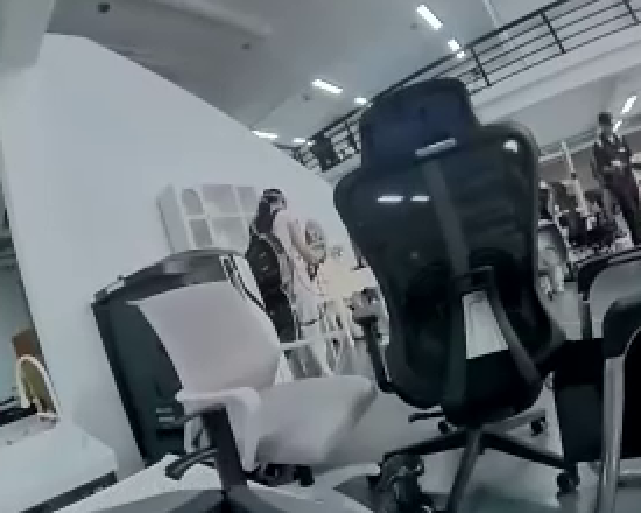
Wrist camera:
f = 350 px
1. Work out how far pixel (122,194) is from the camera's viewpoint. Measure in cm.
Looks like 251.4 cm.
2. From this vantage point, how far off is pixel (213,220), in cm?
Around 303.8 cm.
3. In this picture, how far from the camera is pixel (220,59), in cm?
It's roughly 621.7 cm from the lens.
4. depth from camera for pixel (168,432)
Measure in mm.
1239 mm.
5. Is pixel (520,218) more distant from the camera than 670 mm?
yep
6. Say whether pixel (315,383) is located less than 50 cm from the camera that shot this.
nope
